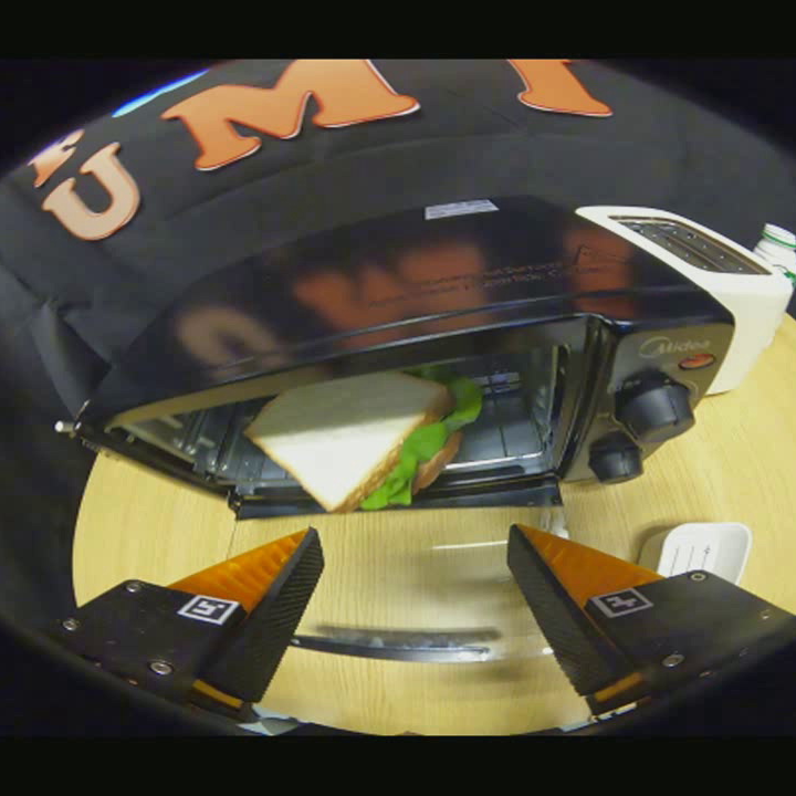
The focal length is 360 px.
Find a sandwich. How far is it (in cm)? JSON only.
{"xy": [362, 432], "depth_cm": 23.1}
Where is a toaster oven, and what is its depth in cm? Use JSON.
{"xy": [499, 289], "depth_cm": 13.2}
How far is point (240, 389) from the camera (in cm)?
14.7
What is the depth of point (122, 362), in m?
0.218
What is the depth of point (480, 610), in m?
0.219
